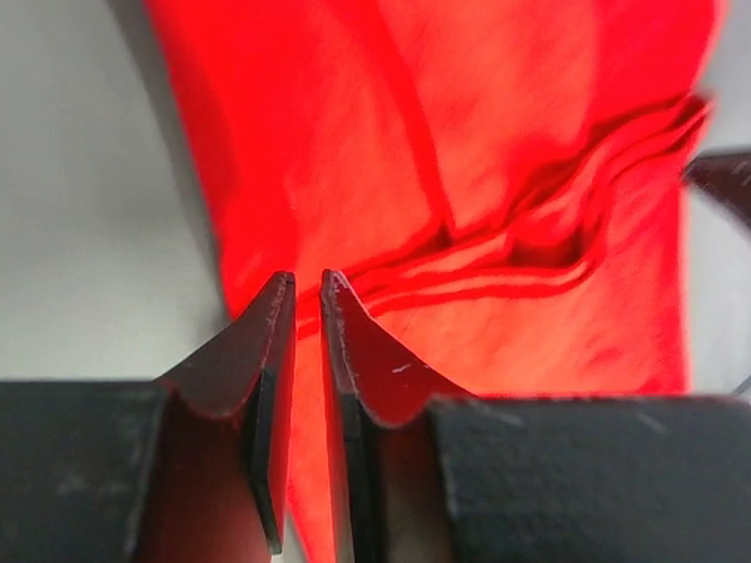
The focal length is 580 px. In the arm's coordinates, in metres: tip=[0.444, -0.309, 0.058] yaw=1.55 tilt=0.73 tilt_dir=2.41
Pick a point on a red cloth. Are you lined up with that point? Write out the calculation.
Red cloth: at (435, 54)
Going straight down, the gripper lands at: (258, 246)
Gap right in the image ≈ 0.061 m
Gap up in the image ≈ 0.052 m
Image right, in the arm's axes = (cos(yaw), sin(yaw)) = (cos(1.55), sin(1.55)) = (0.021, 1.000)
Image up, in the arm's axes = (-sin(yaw), cos(yaw)) = (-1.000, 0.021)
Move = gap right × image right + gap up × image up = 0.061 × (0.021, 1.000) + 0.052 × (-1.000, 0.021) = (-0.051, 0.062) m
Goal = tip + move = (0.444, -0.309) + (-0.051, 0.062) = (0.393, -0.247) m
Distance to move = √((-0.051)² + 0.062²) = 0.080 m
Lined up (within 0.02 m)? 0.080 ≥ 0.02, so no
